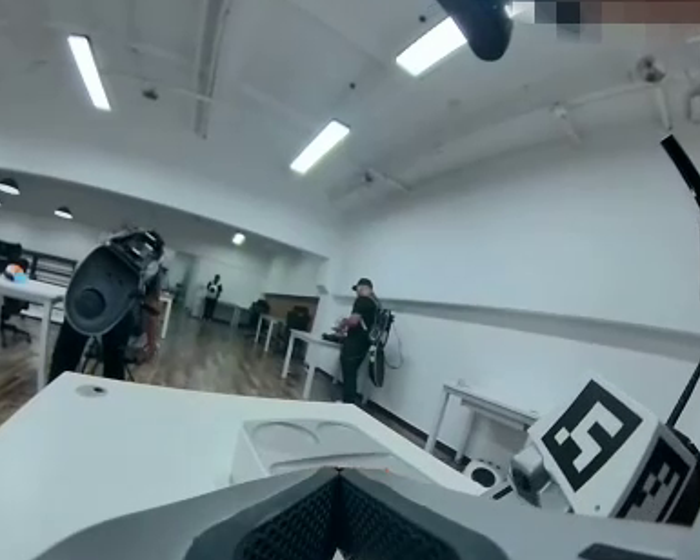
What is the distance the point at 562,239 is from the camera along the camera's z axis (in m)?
1.964

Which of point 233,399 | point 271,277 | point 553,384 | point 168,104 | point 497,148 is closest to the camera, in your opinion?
point 233,399

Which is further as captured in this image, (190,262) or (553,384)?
(190,262)

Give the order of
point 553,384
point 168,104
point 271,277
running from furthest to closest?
1. point 271,277
2. point 168,104
3. point 553,384

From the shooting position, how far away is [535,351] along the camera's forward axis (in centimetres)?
196.1

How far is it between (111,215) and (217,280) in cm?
225.5

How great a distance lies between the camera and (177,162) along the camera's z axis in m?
3.690

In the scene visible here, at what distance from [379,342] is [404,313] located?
69.3cm

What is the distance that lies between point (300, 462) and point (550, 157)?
3.041m

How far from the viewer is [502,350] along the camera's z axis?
220.6 centimetres

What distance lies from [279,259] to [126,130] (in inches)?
142.39

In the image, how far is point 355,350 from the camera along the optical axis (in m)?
2.912

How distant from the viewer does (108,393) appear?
0.402 m

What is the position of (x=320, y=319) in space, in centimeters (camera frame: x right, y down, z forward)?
(-52.4, 69.9, 490.5)

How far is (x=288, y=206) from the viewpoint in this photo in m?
4.608

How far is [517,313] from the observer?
2216 millimetres

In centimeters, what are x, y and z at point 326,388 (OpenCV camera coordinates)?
(-32.9, 152.1, 365.5)

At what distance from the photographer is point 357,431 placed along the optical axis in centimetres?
38.4

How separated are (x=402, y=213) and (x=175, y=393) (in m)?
3.644

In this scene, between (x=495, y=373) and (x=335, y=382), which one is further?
(x=335, y=382)

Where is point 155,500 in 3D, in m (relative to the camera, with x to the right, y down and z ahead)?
(-0.222, 0.242, 0.205)

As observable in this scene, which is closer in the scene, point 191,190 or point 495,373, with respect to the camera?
point 495,373

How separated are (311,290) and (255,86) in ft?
12.023
